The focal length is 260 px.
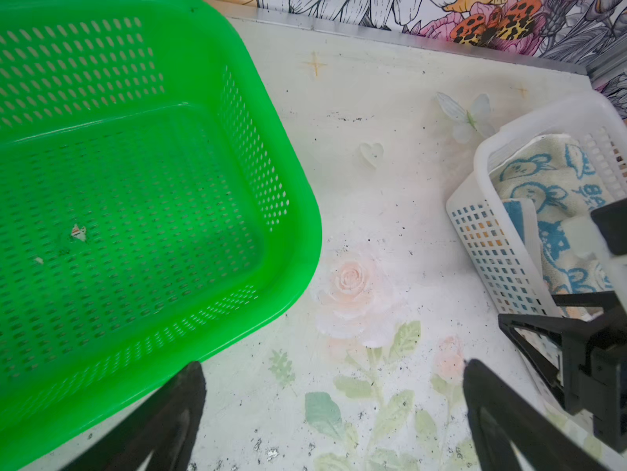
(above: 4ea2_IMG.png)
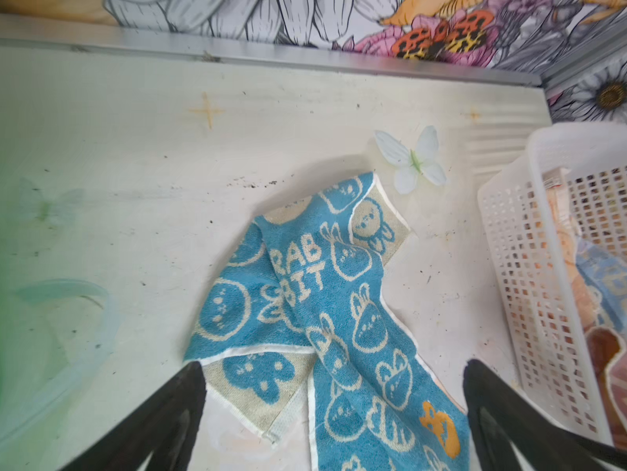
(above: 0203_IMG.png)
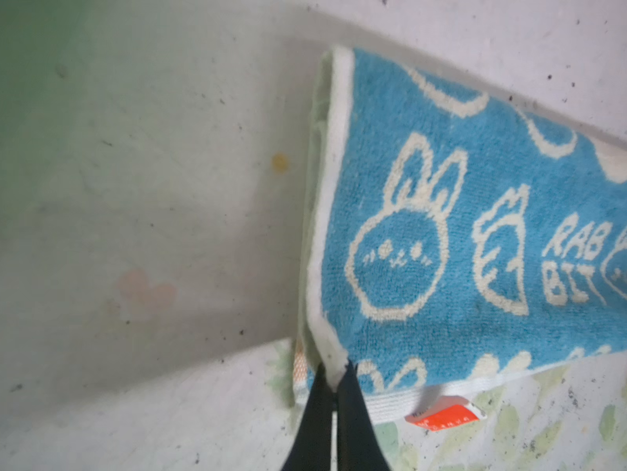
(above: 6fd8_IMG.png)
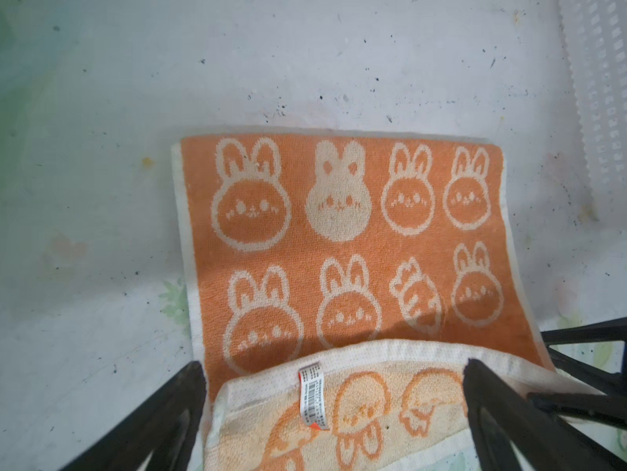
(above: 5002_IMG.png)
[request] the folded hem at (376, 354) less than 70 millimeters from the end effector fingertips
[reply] No
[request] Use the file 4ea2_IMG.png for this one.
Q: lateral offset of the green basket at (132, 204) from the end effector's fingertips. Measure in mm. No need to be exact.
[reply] For the green basket at (132, 204): 194 millimeters to the left.
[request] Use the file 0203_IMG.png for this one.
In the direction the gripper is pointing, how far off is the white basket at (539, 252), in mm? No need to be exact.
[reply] It's 182 millimeters.
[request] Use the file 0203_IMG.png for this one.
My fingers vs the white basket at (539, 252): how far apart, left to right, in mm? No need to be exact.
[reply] It comes to 226 millimeters to the right.
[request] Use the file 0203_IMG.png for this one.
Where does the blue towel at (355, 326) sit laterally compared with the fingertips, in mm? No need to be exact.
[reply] It's 22 millimeters to the right.
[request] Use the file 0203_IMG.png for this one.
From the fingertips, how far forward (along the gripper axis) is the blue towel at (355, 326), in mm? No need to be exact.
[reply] Roughly 133 millimeters ahead of the tips.
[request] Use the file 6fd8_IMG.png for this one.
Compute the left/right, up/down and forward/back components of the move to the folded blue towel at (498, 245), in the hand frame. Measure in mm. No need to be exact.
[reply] Move 77 millimeters to the right, 26 millimeters up and 44 millimeters forward.
